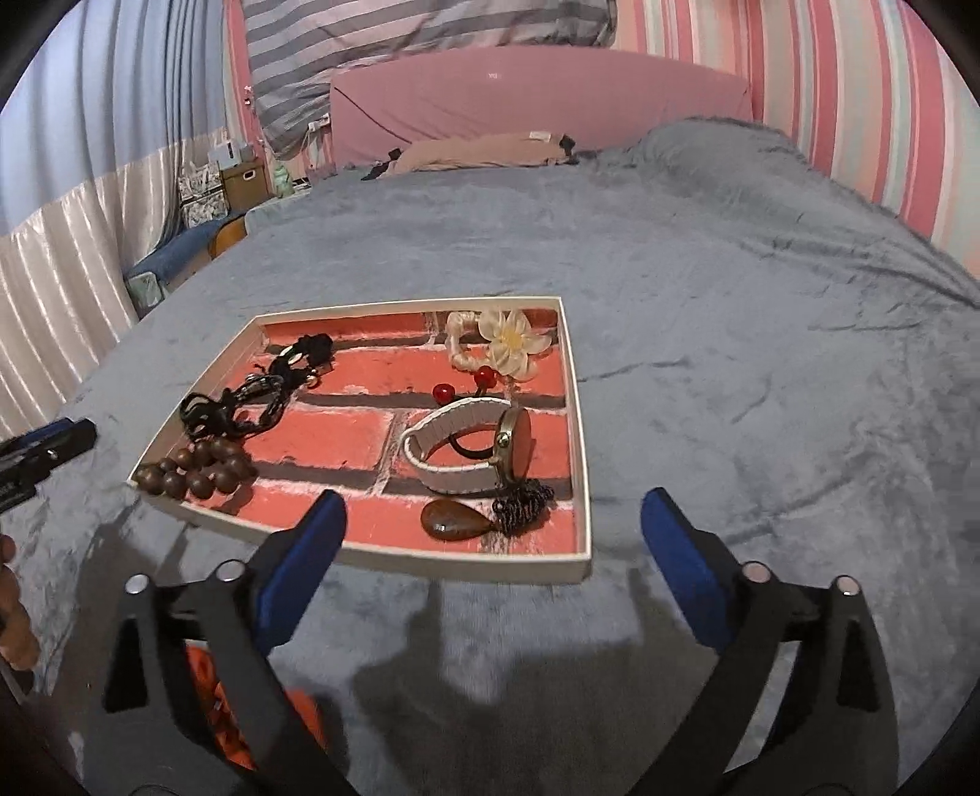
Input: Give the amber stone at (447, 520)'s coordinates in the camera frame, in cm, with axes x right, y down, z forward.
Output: (-2.3, 7.1, 19.7)
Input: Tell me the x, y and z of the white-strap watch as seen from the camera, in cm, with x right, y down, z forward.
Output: (0.8, 4.2, 19.9)
